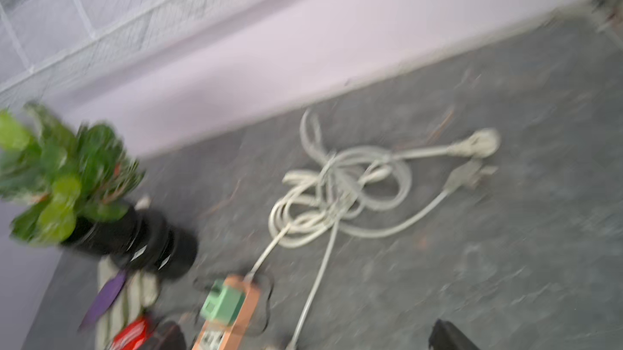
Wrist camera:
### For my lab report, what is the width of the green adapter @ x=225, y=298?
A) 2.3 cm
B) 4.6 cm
B)

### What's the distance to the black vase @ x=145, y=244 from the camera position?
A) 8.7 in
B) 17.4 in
B)

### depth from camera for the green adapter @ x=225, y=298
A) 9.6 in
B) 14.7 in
B)

